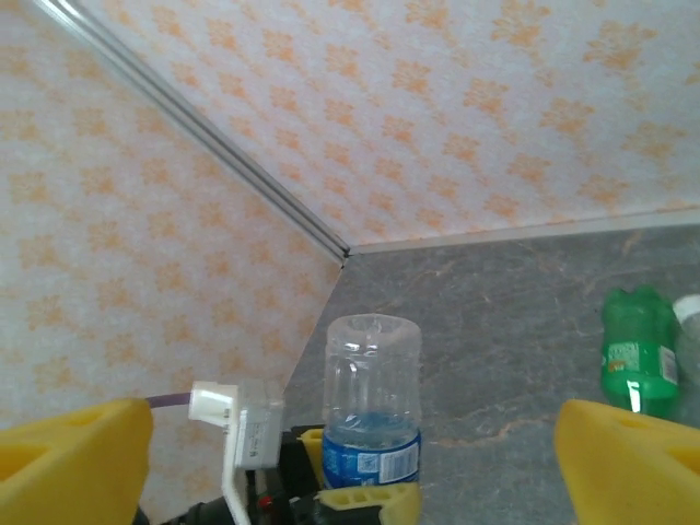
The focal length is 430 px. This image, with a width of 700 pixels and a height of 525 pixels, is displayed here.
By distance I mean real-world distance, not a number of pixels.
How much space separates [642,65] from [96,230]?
761mm

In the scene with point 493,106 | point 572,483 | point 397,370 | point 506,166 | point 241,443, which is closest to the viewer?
point 572,483

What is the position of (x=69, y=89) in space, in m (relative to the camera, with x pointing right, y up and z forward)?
(-0.452, 0.269, 0.671)

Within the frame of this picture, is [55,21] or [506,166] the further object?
[55,21]

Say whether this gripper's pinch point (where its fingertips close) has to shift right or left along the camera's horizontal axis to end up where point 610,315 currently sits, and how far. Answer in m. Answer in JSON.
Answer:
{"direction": "right", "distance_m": 0.263}

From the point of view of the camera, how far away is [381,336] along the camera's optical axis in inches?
10.54

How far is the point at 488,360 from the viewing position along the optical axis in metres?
0.558

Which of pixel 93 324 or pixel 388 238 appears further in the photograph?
pixel 388 238

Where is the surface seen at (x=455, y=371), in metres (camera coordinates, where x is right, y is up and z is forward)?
(0.138, -0.153, 0.581)

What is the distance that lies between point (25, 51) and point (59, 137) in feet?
0.421

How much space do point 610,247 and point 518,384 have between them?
208 millimetres

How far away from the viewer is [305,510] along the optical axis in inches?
9.38

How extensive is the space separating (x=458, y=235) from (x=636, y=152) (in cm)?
31.3

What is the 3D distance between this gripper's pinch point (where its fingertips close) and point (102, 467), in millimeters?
49

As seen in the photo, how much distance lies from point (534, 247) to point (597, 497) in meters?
0.579

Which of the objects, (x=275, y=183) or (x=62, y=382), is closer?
(x=62, y=382)

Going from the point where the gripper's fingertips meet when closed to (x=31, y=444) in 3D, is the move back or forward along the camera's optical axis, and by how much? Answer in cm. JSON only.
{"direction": "back", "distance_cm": 2.4}

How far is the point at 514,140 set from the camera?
0.544 m

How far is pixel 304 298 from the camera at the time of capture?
946mm

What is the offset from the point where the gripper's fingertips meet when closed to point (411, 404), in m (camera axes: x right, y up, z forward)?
(0.036, -0.058, 0.179)

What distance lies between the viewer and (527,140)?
53.6cm

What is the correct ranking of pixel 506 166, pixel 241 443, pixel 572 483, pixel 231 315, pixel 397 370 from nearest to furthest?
pixel 572 483 < pixel 241 443 < pixel 397 370 < pixel 506 166 < pixel 231 315

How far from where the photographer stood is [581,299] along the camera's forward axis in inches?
20.53

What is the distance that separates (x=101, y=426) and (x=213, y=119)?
798 mm

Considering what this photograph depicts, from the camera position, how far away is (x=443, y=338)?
63.0cm

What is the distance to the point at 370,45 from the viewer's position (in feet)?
1.690

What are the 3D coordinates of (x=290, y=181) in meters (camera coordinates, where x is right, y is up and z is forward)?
(-0.129, 0.157, 0.865)
